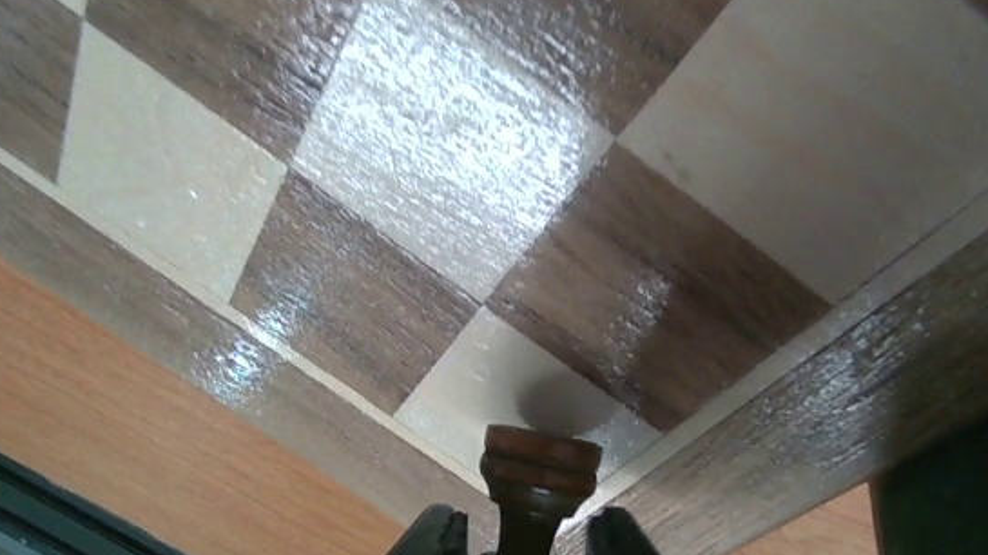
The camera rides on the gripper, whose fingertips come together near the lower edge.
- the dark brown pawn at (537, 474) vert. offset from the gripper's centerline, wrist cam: 0.01 metres up
